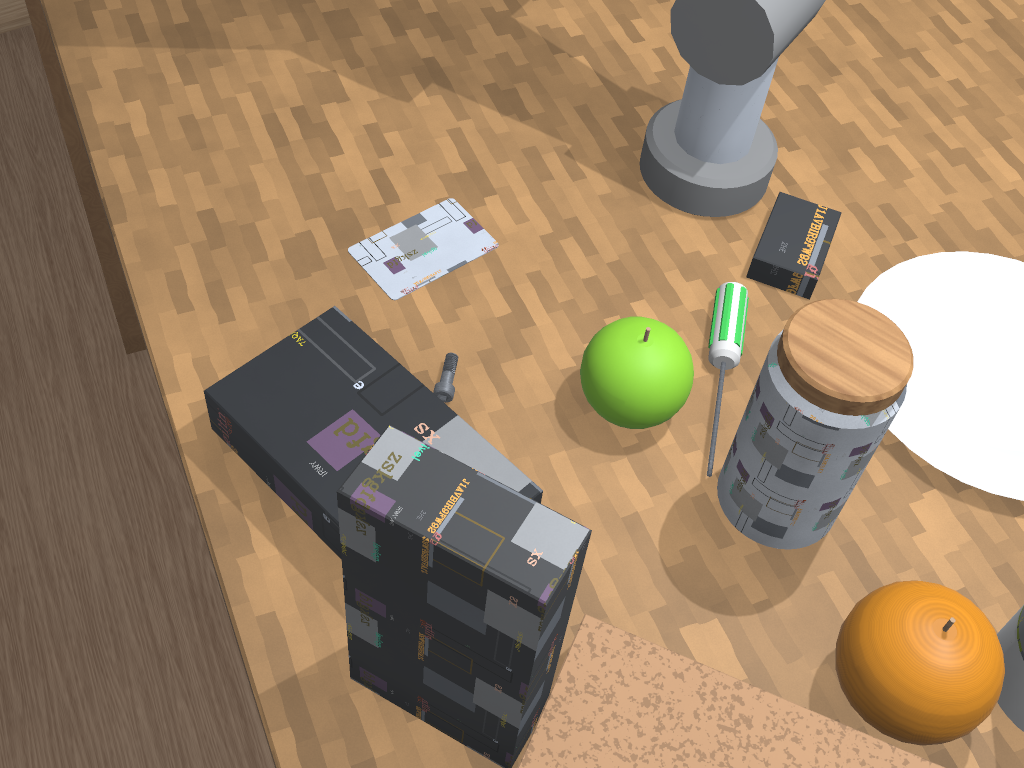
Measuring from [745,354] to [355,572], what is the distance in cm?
34.1

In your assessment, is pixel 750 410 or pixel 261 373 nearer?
pixel 750 410

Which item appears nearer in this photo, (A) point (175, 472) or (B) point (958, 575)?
(B) point (958, 575)

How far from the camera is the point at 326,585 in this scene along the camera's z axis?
2.115 ft

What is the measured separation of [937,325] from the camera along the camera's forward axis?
30.88 inches

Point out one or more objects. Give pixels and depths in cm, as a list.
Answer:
- jar (813, 421): 58.1 cm
- screwdriver (726, 342): 74.1 cm

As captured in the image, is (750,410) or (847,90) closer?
(750,410)

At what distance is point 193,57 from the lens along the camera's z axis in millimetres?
891

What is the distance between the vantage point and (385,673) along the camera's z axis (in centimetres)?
58.3

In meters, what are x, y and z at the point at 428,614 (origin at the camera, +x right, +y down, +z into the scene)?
(-0.035, 0.097, 0.508)

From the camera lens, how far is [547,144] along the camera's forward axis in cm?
86.5

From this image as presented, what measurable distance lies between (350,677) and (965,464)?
375mm

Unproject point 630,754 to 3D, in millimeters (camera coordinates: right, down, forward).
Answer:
(56, 174, 569)

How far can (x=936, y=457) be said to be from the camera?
71.0 centimetres

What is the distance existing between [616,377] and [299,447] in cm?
17.9

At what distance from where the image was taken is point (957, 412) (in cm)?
74.3

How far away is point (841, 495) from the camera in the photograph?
0.636 metres

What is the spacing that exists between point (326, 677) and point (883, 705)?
27.4 cm
